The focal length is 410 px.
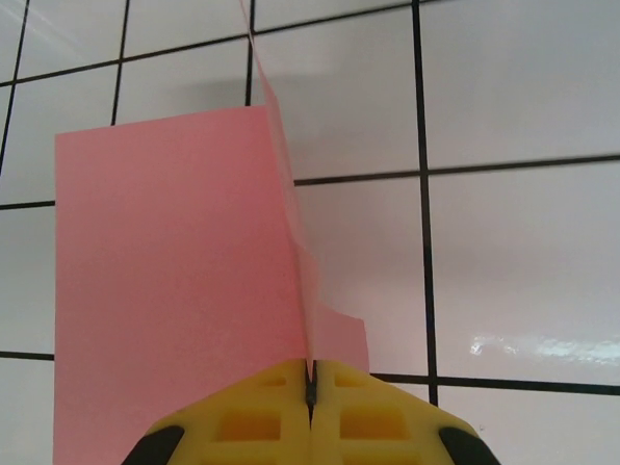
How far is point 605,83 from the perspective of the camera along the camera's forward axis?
192mm

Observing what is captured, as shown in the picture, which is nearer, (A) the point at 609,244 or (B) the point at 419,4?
(A) the point at 609,244

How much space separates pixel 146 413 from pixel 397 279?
12.5cm

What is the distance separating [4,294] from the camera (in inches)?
10.85

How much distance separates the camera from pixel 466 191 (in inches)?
7.92

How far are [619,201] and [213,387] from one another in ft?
0.623

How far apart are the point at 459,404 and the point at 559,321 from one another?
0.186 ft

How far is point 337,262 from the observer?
0.213m

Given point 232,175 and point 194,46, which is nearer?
point 232,175

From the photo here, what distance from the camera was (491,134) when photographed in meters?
0.203

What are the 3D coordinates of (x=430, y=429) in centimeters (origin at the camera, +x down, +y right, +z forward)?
(3.0, 1.9, 6.3)

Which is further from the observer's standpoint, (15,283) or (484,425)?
(15,283)

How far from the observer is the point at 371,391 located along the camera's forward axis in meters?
0.075

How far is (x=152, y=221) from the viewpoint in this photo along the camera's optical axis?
16.9cm

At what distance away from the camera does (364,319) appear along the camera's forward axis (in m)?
0.204

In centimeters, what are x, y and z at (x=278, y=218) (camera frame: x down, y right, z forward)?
(-0.5, -1.3, 16.5)

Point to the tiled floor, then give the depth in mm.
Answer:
(526,260), 188 mm

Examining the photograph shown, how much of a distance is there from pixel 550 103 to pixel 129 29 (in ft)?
0.897
